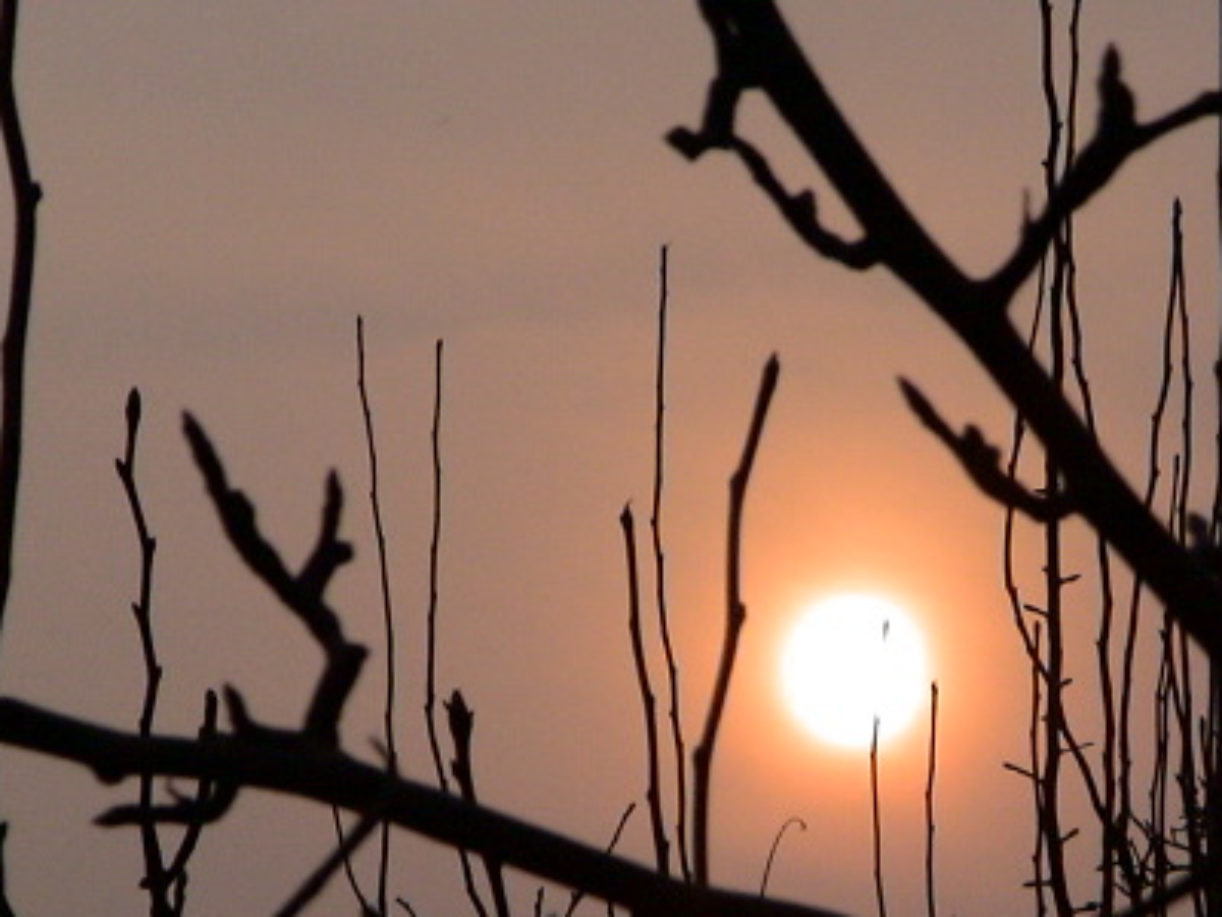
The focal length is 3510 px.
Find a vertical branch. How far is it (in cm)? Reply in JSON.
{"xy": [661, 585], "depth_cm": 249.1}
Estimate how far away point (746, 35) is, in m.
1.44
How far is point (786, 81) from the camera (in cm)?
144.2
